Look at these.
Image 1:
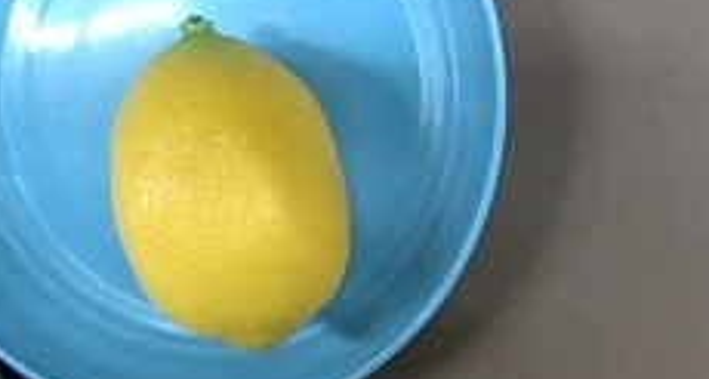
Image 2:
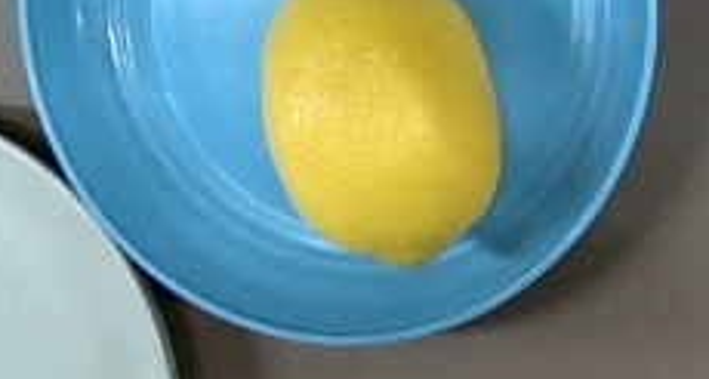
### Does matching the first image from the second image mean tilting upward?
yes

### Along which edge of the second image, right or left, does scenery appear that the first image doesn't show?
left

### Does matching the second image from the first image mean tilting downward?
yes

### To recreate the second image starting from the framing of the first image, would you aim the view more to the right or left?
left

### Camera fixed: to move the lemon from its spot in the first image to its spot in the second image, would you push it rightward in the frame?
yes

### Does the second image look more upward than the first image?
no

